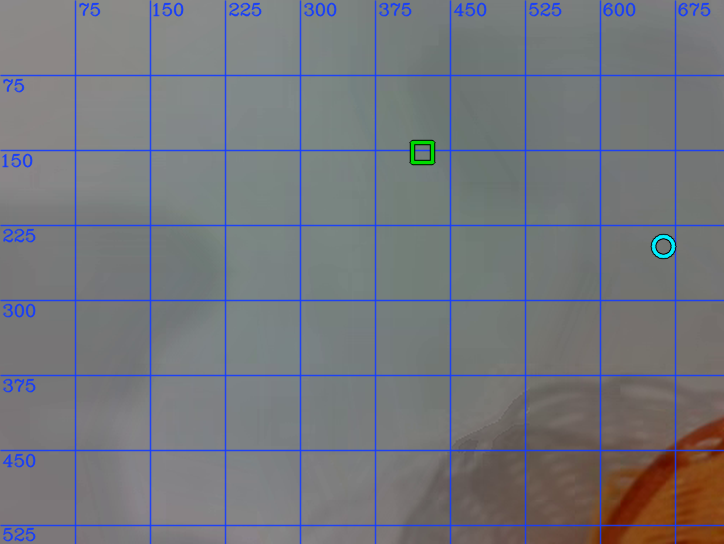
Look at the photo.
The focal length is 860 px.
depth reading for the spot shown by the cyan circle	0.279 metres
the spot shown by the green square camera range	0.260 metres
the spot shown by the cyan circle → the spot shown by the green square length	0.085 metres
